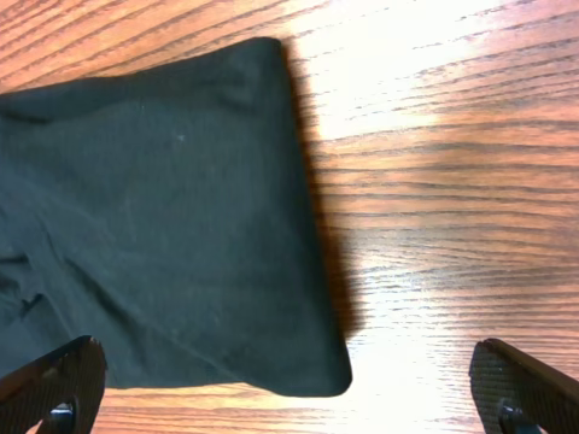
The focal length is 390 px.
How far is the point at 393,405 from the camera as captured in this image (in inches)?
8.72

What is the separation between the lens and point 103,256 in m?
0.23

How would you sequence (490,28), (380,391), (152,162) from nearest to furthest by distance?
(490,28) → (152,162) → (380,391)

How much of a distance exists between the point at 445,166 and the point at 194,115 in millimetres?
117

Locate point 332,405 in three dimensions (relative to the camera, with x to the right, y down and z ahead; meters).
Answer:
(0.026, 0.114, 0.236)

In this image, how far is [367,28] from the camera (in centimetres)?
16.3

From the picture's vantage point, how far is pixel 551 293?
17.4 cm

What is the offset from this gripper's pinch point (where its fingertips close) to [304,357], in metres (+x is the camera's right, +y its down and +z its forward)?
(0.009, 0.039, 0.109)

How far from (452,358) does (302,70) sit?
0.530ft

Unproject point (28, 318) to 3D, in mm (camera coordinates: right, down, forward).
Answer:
(-185, 72, 274)

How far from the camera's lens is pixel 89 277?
0.24m

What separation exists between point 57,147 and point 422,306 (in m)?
0.22

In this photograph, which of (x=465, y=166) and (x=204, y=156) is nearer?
(x=465, y=166)

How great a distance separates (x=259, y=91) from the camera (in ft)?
0.58

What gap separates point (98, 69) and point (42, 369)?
18.8cm

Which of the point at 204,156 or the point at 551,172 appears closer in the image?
the point at 551,172

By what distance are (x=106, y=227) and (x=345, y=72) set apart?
0.15 metres

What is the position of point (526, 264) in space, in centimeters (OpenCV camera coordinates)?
(10.5, 2.1, 17.4)

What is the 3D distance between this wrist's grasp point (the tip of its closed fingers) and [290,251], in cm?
9.6

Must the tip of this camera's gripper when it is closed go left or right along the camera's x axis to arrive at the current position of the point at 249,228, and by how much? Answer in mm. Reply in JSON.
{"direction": "left", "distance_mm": 19}

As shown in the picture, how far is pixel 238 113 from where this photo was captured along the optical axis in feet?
0.59

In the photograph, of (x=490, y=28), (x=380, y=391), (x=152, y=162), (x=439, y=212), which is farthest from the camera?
(x=380, y=391)

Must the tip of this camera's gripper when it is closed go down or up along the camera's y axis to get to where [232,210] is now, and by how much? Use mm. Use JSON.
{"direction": "up", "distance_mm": 38}

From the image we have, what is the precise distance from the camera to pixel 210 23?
0.18 metres

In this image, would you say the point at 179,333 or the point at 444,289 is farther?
the point at 179,333

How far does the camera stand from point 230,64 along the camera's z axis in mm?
179

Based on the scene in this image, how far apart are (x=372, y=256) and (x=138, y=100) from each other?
0.14m
